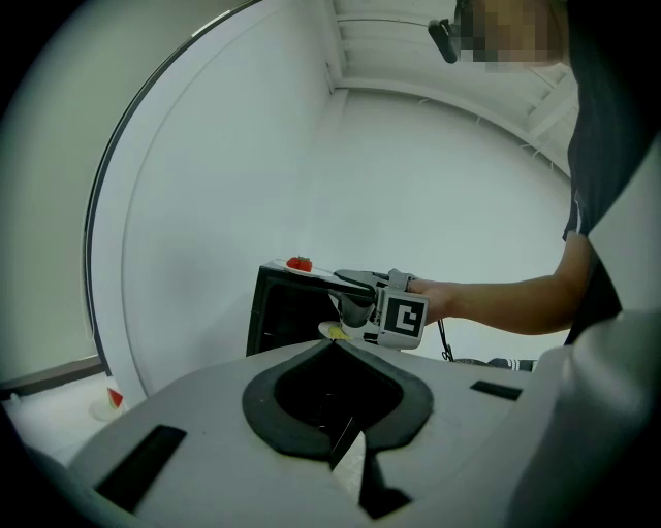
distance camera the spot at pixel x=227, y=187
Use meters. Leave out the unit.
0.541
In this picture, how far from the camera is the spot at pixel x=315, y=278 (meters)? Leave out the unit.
0.374
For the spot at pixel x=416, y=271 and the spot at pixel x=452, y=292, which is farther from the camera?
spot at pixel x=416, y=271
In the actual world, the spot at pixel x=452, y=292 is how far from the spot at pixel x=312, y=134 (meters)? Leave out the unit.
1.379
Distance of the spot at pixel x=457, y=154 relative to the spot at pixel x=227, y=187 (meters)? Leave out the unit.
1.624
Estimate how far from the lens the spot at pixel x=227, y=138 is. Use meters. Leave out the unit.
0.454
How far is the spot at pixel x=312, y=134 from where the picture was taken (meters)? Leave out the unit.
1.013
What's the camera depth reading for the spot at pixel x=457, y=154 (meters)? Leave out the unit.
0.920
